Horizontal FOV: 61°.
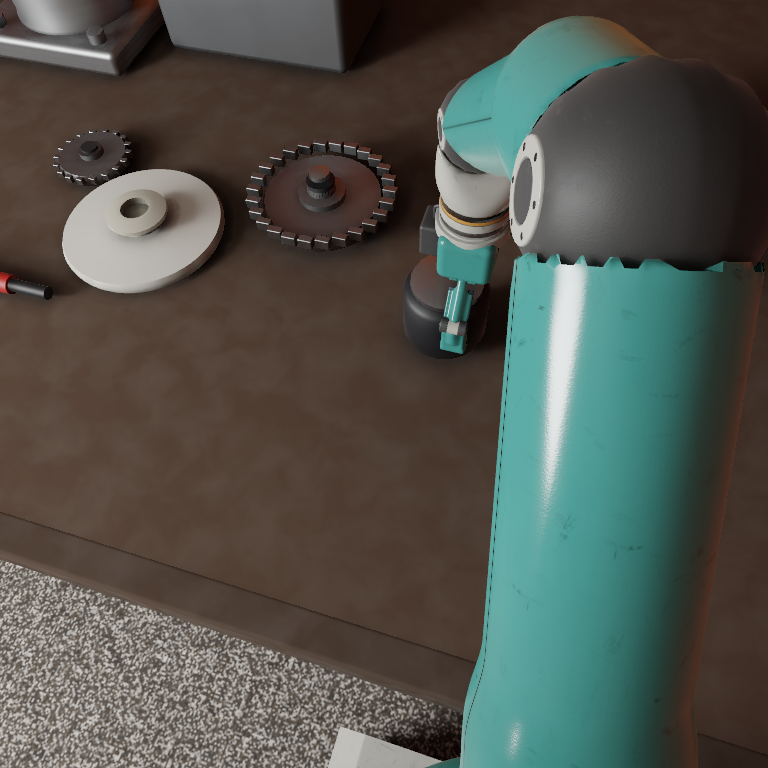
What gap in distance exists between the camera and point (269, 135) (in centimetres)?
93.0

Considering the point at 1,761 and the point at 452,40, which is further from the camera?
the point at 1,761

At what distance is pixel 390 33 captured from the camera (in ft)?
3.434

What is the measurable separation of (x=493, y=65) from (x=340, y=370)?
40.6 centimetres

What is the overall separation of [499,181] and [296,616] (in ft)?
1.365

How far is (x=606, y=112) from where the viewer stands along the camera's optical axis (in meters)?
0.206

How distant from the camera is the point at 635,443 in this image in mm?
218

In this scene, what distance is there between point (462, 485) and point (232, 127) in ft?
2.073

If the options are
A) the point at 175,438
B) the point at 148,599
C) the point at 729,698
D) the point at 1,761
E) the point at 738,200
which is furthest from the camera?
the point at 1,761

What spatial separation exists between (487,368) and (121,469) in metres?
0.402

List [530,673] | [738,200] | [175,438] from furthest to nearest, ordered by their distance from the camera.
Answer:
[175,438] → [530,673] → [738,200]

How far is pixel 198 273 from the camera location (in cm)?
80.3

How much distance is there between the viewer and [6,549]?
0.632 metres

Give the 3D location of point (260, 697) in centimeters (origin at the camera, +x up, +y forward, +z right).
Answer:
(-61.2, 126.8, -24.1)

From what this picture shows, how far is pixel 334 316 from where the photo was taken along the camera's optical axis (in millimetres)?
762

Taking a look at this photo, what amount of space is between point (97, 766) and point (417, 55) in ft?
4.524

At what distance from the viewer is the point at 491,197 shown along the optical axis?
524mm

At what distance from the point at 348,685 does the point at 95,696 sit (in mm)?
499

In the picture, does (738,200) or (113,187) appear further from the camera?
(113,187)

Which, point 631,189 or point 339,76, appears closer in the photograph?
point 631,189

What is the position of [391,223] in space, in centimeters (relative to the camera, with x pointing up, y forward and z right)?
(20.6, 83.4, 1.0)

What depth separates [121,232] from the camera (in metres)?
0.791

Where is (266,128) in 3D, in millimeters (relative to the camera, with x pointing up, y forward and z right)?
(369, 939, -170)
